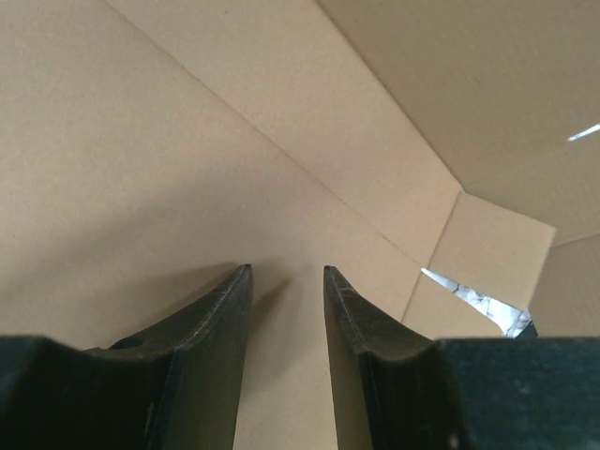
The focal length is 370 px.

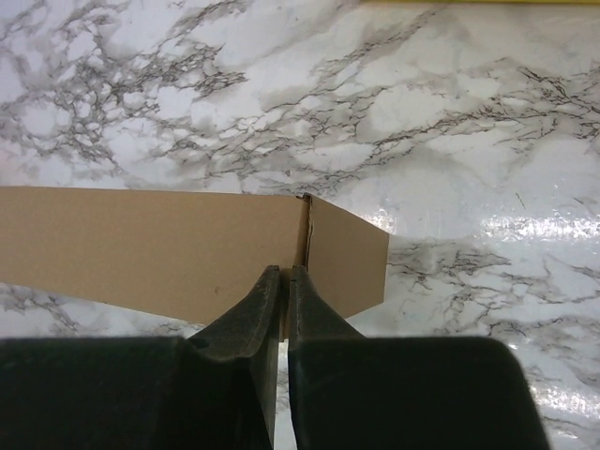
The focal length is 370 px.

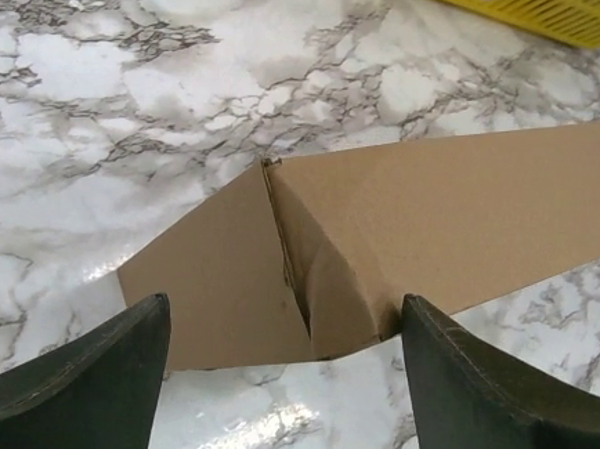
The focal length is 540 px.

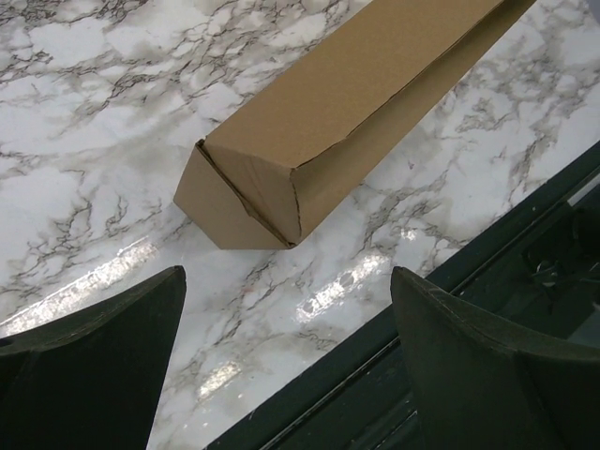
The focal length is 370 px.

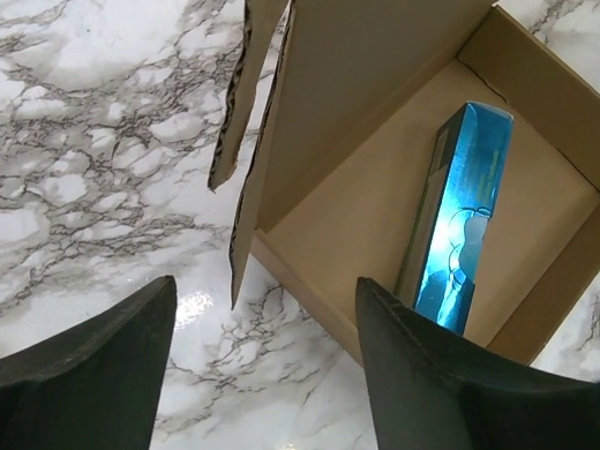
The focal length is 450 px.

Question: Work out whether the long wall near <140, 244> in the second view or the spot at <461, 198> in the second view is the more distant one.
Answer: the spot at <461, 198> in the second view

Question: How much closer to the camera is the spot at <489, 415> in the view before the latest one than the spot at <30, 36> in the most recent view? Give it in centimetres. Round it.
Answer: 27 centimetres

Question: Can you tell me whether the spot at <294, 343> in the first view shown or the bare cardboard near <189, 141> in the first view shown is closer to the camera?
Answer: the bare cardboard near <189, 141> in the first view shown

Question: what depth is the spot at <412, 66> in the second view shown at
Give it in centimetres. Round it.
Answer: about 32 centimetres

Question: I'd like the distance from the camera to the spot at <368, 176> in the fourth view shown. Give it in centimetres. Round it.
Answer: about 39 centimetres

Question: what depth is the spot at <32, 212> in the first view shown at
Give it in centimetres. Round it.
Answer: about 11 centimetres

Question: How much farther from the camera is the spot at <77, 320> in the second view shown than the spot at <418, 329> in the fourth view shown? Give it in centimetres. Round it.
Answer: 35 centimetres

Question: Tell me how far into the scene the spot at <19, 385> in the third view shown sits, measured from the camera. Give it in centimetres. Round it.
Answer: about 8 centimetres

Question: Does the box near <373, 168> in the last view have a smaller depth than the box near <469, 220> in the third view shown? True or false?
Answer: false

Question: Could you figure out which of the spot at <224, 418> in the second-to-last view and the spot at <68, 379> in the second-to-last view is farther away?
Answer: the spot at <224, 418> in the second-to-last view

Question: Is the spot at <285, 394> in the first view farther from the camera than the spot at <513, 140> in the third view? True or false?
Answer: false

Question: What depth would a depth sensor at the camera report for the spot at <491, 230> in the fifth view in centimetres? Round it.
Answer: about 37 centimetres

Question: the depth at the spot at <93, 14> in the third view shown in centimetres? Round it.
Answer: about 33 centimetres

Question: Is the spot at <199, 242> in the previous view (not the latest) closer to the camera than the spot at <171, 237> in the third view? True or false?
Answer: false

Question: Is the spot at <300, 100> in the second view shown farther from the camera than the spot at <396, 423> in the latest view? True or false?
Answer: true

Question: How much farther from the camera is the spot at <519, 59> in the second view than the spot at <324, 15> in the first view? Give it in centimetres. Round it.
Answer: 13 centimetres

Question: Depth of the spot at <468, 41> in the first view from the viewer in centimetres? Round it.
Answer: about 16 centimetres

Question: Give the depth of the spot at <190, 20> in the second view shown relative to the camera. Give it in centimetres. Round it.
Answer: about 43 centimetres

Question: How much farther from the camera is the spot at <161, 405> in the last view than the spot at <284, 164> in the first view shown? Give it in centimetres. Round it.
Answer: 13 centimetres

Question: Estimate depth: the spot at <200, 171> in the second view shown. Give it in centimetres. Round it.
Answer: about 41 centimetres

